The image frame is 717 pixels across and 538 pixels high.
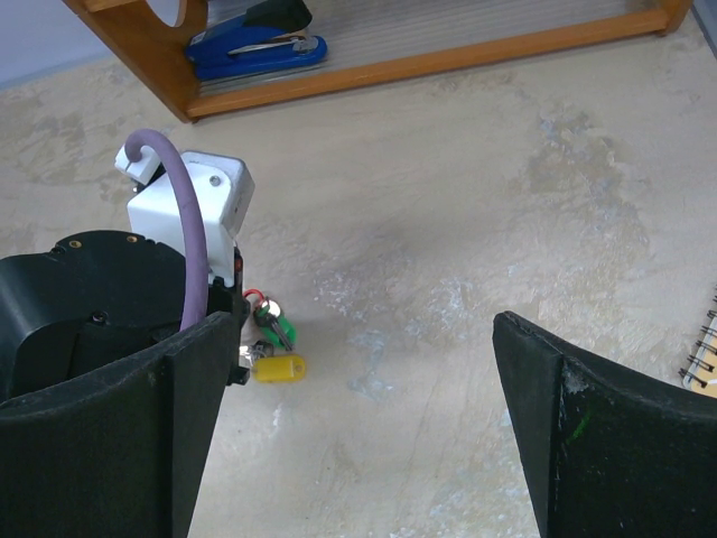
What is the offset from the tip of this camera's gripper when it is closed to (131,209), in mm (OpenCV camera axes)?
(-124, -51, 84)

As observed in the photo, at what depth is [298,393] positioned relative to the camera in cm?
37.6

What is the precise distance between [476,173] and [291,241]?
0.601ft

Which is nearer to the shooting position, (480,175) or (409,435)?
(409,435)

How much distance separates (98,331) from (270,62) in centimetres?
40.1

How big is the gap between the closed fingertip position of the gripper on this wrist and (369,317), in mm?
233

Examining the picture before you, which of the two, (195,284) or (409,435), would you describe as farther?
(409,435)

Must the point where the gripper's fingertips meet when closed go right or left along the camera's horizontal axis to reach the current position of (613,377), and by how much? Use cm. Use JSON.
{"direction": "right", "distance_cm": 5.1}

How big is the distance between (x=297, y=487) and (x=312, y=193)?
0.862 feet

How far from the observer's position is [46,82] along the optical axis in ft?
1.863

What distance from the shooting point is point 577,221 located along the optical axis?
0.368 meters

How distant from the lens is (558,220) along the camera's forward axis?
1.219 feet

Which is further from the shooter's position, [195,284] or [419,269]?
[419,269]

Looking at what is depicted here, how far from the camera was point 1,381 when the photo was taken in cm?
15.0

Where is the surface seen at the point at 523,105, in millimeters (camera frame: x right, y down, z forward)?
(148, -158, 410)

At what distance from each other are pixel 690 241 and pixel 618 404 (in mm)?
345

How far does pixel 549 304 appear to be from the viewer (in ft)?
1.159

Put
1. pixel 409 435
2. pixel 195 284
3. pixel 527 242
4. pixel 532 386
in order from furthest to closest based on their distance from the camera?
pixel 527 242 → pixel 409 435 → pixel 195 284 → pixel 532 386

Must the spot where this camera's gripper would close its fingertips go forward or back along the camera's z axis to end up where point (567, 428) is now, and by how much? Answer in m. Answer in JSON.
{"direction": "back", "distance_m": 0.053}

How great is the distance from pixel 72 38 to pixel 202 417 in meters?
0.659

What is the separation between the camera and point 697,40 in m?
0.392

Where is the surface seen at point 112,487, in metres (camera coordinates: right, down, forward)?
(-0.046, 0.039, 0.080)

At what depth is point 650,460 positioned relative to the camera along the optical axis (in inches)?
2.68

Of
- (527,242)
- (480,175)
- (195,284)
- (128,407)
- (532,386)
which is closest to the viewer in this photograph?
(128,407)

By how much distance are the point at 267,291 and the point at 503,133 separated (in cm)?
26.4

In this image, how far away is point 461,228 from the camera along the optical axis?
1.274ft

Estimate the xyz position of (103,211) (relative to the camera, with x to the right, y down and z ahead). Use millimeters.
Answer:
(-290, -70, 482)
